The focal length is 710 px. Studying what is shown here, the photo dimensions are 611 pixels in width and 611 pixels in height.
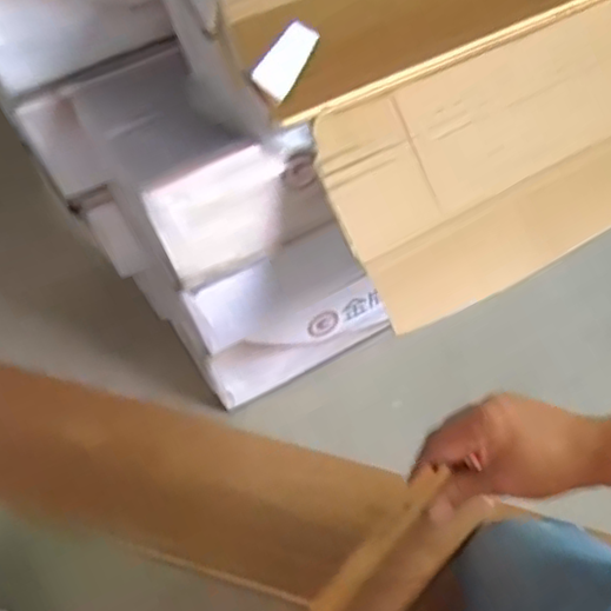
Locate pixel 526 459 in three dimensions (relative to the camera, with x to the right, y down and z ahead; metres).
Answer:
(0.155, 0.108, 0.473)

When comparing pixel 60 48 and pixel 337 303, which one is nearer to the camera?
pixel 60 48

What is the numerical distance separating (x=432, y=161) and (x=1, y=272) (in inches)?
50.95

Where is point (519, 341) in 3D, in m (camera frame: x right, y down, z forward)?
(0.322, 0.055, 1.020)

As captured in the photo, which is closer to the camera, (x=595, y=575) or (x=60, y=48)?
(x=595, y=575)

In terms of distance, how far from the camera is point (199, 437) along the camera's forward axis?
3.429 ft

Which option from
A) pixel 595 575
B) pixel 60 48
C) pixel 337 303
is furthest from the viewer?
pixel 337 303

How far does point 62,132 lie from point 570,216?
622 millimetres

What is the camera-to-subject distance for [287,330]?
1.05m

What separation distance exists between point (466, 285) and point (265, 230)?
240mm

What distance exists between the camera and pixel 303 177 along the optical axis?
826 mm

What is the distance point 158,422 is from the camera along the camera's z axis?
3.425 ft

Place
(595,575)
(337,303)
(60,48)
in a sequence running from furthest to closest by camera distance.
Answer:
(337,303)
(60,48)
(595,575)

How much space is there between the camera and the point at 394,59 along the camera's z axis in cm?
108.5

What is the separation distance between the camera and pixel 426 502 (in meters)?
0.50

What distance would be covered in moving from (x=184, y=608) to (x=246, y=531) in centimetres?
12.2

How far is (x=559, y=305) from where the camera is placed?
39.52 inches

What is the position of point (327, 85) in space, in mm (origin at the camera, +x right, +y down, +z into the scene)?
(44, -330, 1107)

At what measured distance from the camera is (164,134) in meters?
0.81

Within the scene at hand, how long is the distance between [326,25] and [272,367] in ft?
1.65

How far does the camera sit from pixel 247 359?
103.0 centimetres

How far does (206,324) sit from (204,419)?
0.17m
